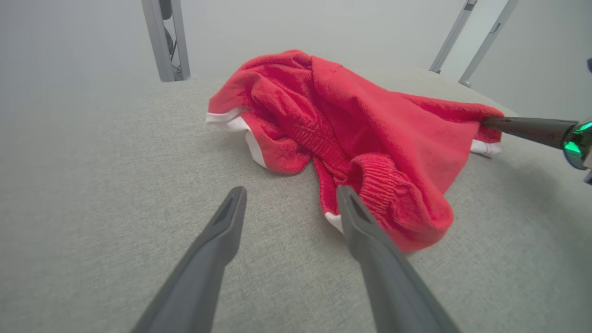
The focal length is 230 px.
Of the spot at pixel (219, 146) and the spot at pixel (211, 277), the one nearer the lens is the spot at pixel (211, 277).
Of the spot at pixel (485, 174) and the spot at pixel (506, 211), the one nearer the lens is the spot at pixel (506, 211).
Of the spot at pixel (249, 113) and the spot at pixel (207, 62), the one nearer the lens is the spot at pixel (249, 113).
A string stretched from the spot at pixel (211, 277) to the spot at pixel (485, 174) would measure 12 inches.
